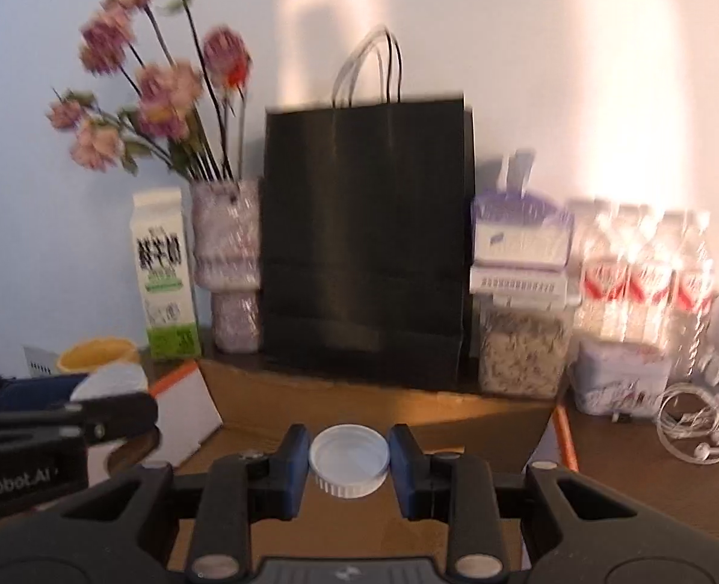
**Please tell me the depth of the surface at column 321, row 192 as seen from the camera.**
Estimated at 51.7 centimeters.

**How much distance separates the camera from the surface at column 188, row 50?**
About 64.0 centimeters from the camera.

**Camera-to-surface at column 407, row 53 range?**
Estimated at 53.5 centimeters.

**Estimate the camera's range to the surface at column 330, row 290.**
The depth is 53.5 centimeters.

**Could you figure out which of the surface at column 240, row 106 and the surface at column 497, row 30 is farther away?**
The surface at column 240, row 106, by depth.

